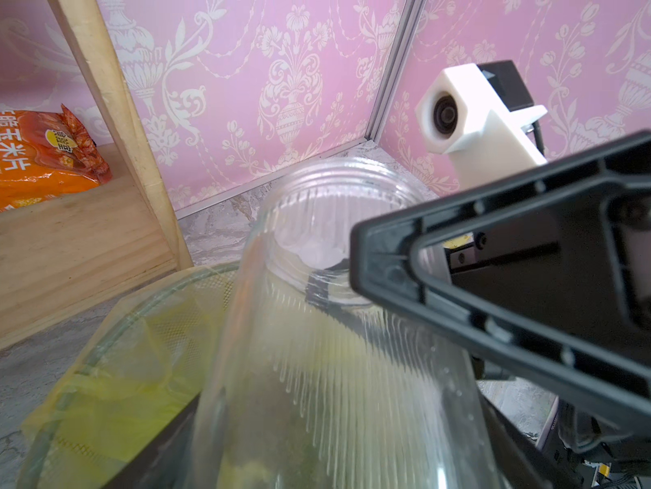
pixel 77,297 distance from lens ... 25.4 centimeters.
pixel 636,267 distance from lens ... 5.8 centimeters.
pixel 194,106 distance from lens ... 48.3 centimeters.
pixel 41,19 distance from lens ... 31.7 centimeters.
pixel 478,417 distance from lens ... 6.3 centimeters.
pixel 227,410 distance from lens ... 6.5 centimeters.
